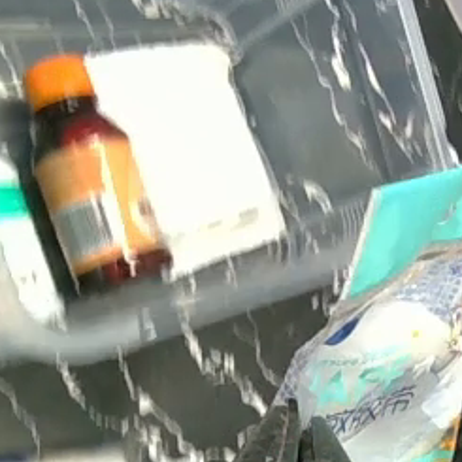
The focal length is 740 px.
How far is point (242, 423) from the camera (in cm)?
39.4
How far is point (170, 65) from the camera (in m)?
0.383
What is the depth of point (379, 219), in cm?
12.8
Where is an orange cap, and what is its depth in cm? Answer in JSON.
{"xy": [59, 76], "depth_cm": 31.2}
